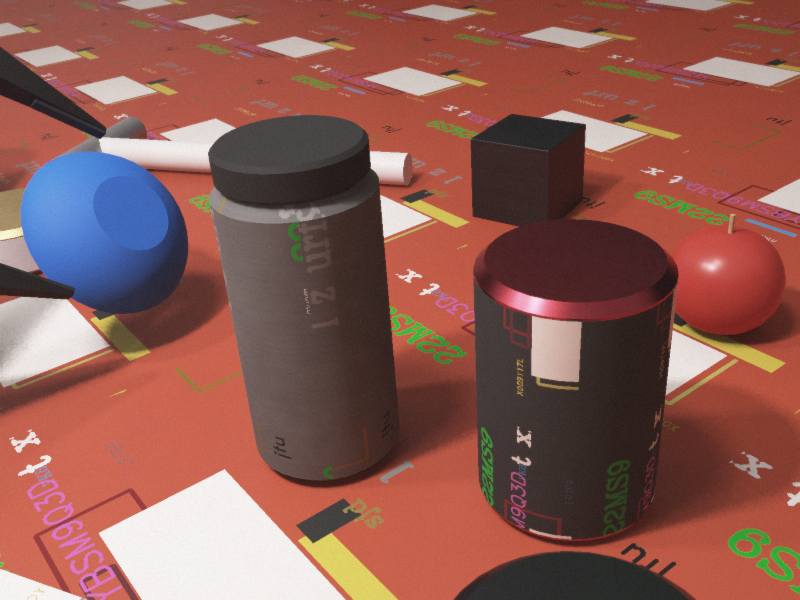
### The can at pixel [572, 374] — depth?
Around 29.5 centimetres.

### I'm trying to figure out how much farther back the cube at pixel [527, 170] is than the jar at pixel [308, 291]. Any idea?
Around 24.2 centimetres.

### Estimate the real-world distance between the bowl at pixel [105, 231] and the jar at pixel [308, 291].
Around 16.7 centimetres.

### How far away does the bowl at pixel [105, 231] sit from the point where this was shot?
Around 44.0 centimetres.

### Let me check the distance from the cube at pixel [527, 170] to the can at pixel [572, 374].
Around 29.5 centimetres.

### What's the camera's distance to the surface at [310, 250]?
Around 31.7 centimetres.

